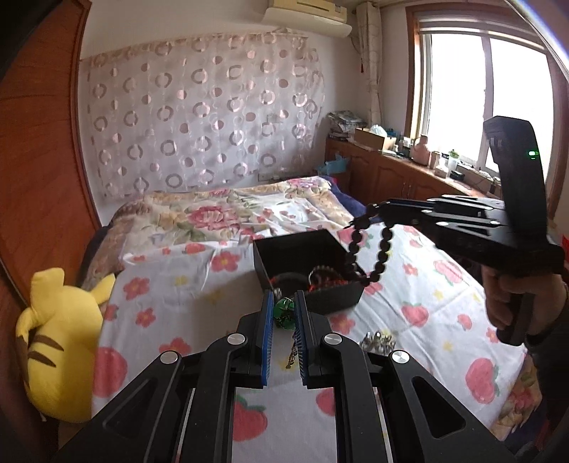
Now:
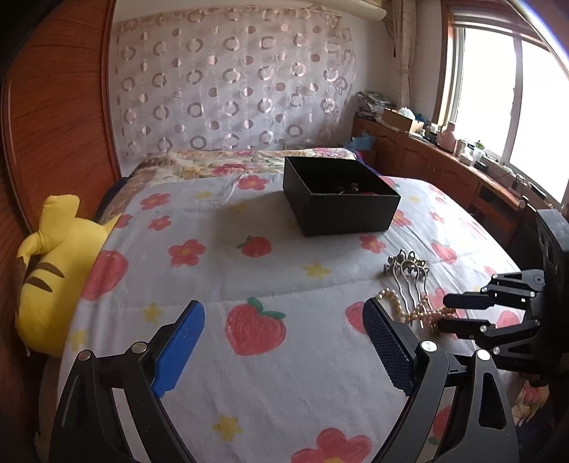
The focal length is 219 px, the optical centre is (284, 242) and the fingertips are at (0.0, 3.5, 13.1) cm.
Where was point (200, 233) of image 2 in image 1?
[182, 329]
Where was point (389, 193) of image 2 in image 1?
[354, 278]
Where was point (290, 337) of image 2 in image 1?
[271, 425]
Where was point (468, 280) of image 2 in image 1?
[438, 340]
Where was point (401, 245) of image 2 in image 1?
[371, 320]
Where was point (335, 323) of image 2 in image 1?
[307, 410]
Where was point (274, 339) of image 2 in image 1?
[259, 427]
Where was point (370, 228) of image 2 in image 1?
[339, 307]
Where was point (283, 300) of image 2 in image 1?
[263, 395]
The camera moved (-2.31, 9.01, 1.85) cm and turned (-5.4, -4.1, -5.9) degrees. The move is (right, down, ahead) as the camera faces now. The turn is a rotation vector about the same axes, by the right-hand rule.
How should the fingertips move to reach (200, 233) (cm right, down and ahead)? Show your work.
Same point in image 1: (182, 329)
Lens distortion: too large to triangulate
Estimated depth ≈ 25.4 cm
Right of the camera ≈ -10.2 cm
Down from the camera ≈ -1.1 cm
From the fingertips = (right, down, depth) - fingertips = (-10.2, -1.1, 25.4) - (0.0, 3.5, 13.1) = (-10.2, -4.6, 12.3) cm
Between the fingers? no
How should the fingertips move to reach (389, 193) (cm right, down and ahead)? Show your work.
Same point in image 1: (354, 278)
Lens distortion: too large to triangulate
Estimated depth ≈ 26.8 cm
Right of the camera ≈ 14.3 cm
Down from the camera ≈ -6.7 cm
From the fingertips = (right, down, depth) - fingertips = (14.3, -6.7, 26.8) - (0.0, 3.5, 13.1) = (14.3, -10.2, 13.7) cm
Between the fingers? no
